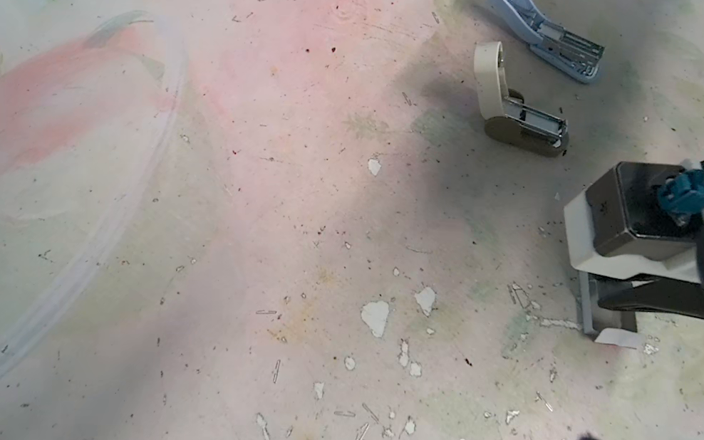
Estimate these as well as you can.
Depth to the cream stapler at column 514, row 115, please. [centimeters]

34.6

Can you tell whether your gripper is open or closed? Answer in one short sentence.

I can't tell, because not enough of the gripper is clearly in view.

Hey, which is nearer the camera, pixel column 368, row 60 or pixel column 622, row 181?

pixel column 622, row 181

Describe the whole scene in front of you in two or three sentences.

I'm looking down at a pale, worn surface with pinkish and greenish stains, chipped patches and scattered dark specks. Two small staplers, one light blue and one cream and brown, lie near the top right. Below them, at the right edge, is a dark and white device with a teal part, only partly in view.

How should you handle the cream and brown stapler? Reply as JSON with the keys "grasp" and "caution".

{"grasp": "Hold it gently by the sides of its body.", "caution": "Avoid pressing the top and base together, as that could eject a staple."}

